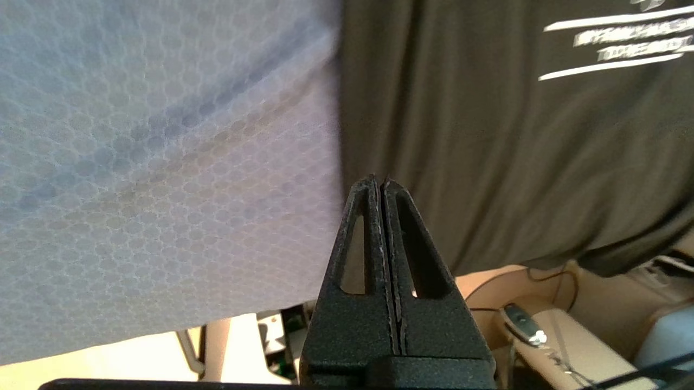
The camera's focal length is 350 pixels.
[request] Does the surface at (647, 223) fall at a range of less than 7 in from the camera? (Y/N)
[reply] N.
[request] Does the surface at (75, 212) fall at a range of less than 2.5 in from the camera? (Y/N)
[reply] N.
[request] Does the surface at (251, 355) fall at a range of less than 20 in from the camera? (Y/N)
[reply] N.
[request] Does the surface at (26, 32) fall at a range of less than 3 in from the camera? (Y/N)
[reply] N.
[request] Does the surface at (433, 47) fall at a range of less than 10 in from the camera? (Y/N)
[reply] Y.
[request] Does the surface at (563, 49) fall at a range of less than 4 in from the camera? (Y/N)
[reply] N.
